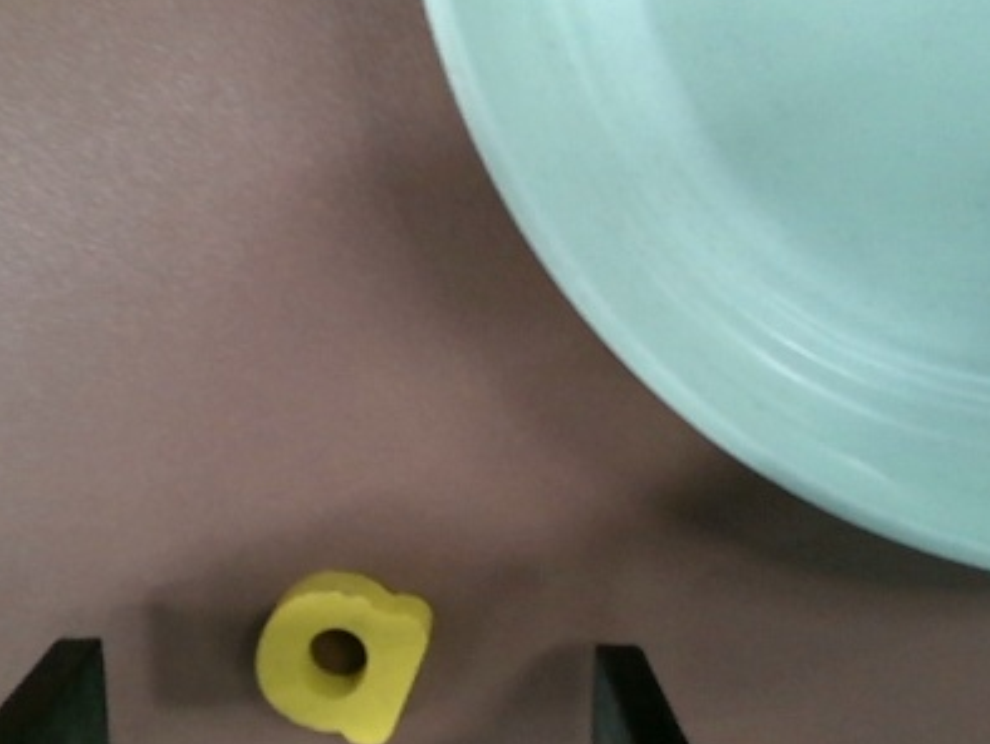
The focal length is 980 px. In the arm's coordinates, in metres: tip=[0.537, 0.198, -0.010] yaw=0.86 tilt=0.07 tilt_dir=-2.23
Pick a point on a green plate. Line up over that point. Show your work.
Green plate: pixel (865, 99)
Going straight down, the gripper lands at: (356, 679)
Gap right in the image ≈ 0.076 m
Gap up in the image ≈ 0.094 m
Image right, in the arm's axes = (cos(yaw), sin(yaw)) = (cos(0.86), sin(0.86)) = (0.652, 0.758)
Image up, in the arm's axes = (-sin(yaw), cos(yaw)) = (-0.758, 0.652)
Move = gap right * image right + gap up * image up = 0.076 * (0.652, 0.758) + 0.094 * (-0.758, 0.652) = (-0.022, 0.119) m
Target = tip + move = (0.537, 0.198) + (-0.022, 0.119) = (0.515, 0.317) m
Distance to move = sqrt((-0.022)^2 + 0.119^2) = 0.121 m
Lined up already (within 0.02 m)? 0.121 >= 0.02, so no
